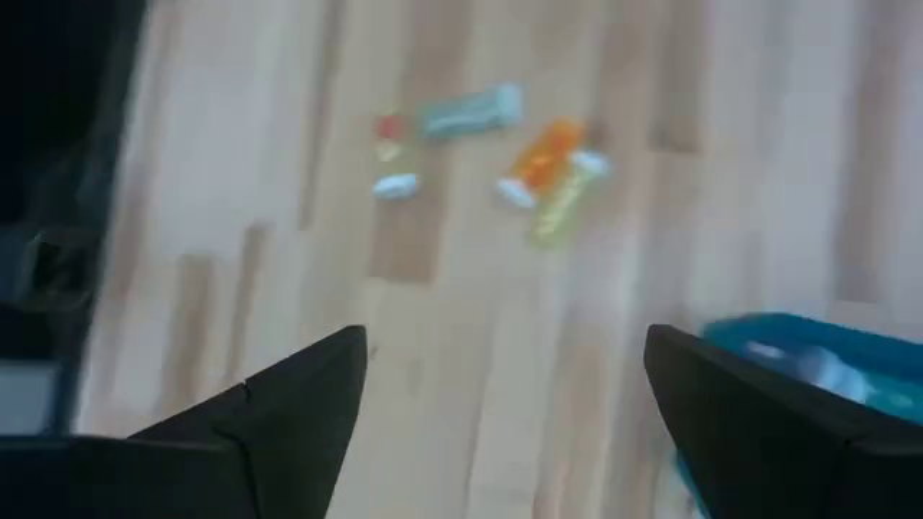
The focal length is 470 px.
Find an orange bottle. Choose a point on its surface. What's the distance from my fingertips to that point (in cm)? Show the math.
Where the fingertips would meet: pixel (508, 341), depth ~ 10.9 cm
Orange bottle: pixel (540, 167), depth ~ 31.2 cm
Forward = object depth - fingertip depth = 31.2 - 10.9 = 20.3 cm
Right of the fingertips ~ 4.1 cm
Down from the fingertips ~ -8.1 cm
Total distance = sqrt(forward**2 + right**2 + down**2) = sqrt(20.3**2 + 4.1**2 + (-8.1)**2) = 22.2 cm
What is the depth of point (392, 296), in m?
0.318
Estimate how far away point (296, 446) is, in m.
0.072
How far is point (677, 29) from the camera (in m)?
0.322
